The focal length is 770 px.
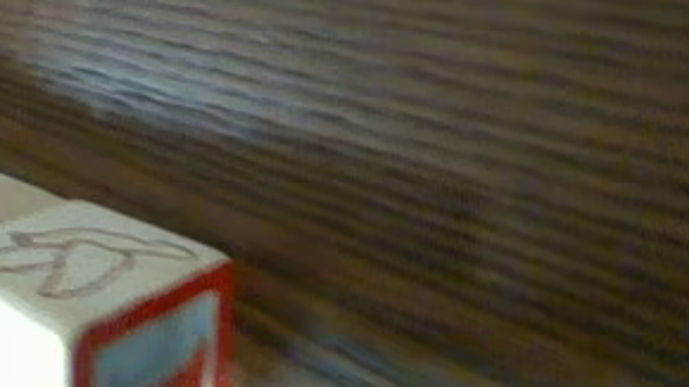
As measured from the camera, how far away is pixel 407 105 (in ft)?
0.289

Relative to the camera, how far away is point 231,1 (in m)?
0.096

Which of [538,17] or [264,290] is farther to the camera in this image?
[264,290]

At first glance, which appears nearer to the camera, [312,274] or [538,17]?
[538,17]

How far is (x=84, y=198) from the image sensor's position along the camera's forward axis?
0.119 meters

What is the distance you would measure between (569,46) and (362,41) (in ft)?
0.071

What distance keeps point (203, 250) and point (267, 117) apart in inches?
0.85

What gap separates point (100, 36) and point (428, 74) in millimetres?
51

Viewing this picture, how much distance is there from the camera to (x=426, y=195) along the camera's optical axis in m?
0.090

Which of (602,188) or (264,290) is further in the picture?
(264,290)

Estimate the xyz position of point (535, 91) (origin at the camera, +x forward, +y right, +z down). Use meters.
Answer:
(0.081, 0.018, -0.010)

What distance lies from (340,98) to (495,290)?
2.7 centimetres

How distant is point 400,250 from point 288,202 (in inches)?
0.62

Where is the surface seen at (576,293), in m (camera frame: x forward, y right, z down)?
(0.084, 0.022, 0.010)

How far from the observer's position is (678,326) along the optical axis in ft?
0.263

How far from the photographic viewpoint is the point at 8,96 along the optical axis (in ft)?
0.403

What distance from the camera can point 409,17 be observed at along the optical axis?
0.280 ft

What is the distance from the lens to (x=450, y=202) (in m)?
0.088

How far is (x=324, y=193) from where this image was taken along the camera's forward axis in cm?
9.6

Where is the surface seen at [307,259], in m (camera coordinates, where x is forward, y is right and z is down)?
(0.100, -0.005, 0.008)
